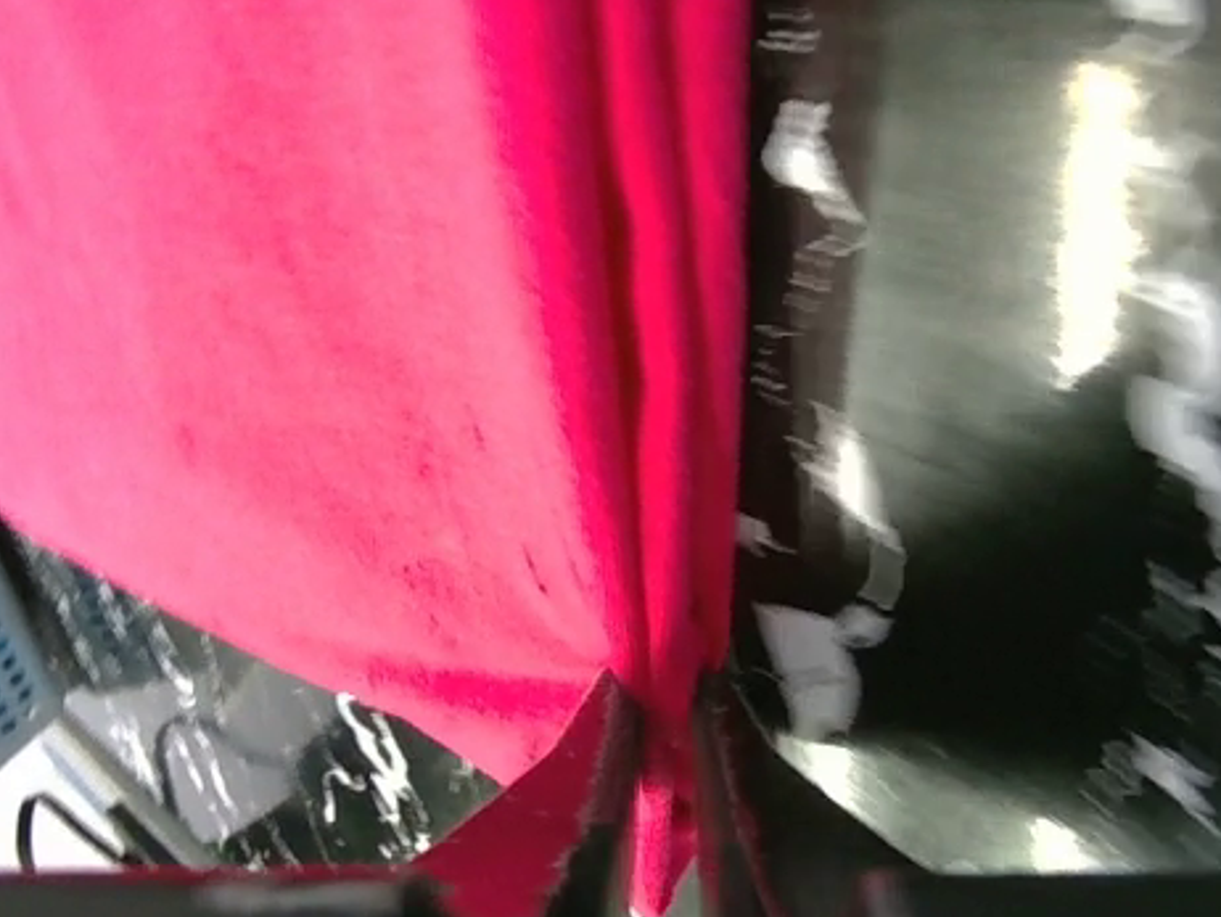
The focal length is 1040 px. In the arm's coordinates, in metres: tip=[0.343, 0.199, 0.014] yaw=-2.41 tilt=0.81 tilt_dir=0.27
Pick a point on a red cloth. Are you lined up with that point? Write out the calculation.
Red cloth: at (305, 244)
Spot straight below the gripper: (691, 674)
Error right in the picture ~ -0.065 m
Error up in the picture ~ 0.055 m
Picture right, in the arm's axes = (cos(yaw), sin(yaw)) = (cos(-2.41), sin(-2.41)) = (-0.744, -0.668)
Picture up, in the arm's axes = (-sin(yaw), cos(yaw)) = (0.668, -0.744)
Move = error right * picture right + error up * picture up = -0.065 * (-0.744, -0.668) + 0.055 * (0.668, -0.744) = (0.085, 0.003) m
New position = tip + move = (0.343, 0.199) + (0.085, 0.003) = (0.428, 0.202) m
Distance to move = sqrt(0.085**2 + 0.003**2) = 0.085 m
Lined up (within 0.02 m)? 0.085 >= 0.02, so no
